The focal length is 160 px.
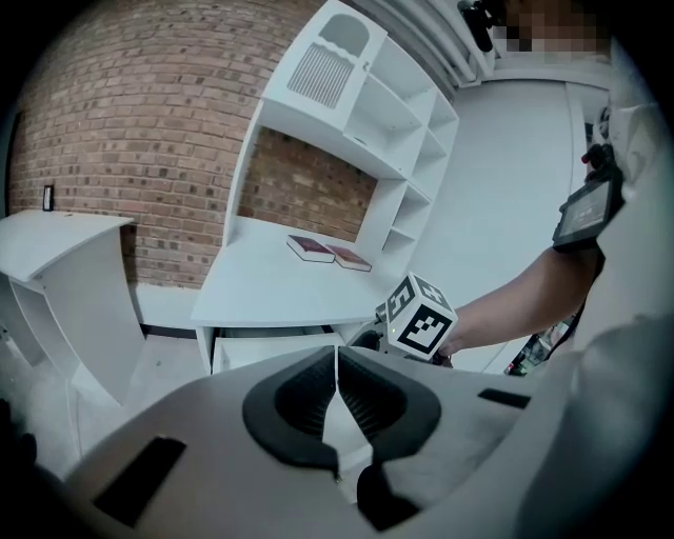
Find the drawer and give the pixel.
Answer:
[269,346]

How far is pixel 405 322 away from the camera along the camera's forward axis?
16.0cm

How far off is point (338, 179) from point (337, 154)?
0.132 m

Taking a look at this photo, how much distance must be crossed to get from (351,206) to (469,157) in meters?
0.892

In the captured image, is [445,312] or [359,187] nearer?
[445,312]

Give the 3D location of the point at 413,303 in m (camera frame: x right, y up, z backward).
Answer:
(0.082, -0.037, -0.160)

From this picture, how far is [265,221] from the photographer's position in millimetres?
679

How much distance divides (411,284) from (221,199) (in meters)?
0.796

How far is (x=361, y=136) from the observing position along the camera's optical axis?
71.5 cm

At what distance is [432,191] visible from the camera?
0.913 meters

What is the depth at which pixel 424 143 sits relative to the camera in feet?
2.544

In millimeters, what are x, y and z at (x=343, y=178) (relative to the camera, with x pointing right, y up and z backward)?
(34, 488, -788)

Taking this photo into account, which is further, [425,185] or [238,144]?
[425,185]

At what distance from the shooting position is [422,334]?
16.0 centimetres

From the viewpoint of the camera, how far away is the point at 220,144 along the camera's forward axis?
474 mm

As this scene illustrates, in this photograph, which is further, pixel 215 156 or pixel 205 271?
pixel 205 271

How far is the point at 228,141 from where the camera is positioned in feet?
1.581

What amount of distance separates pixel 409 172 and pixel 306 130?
1.840 feet
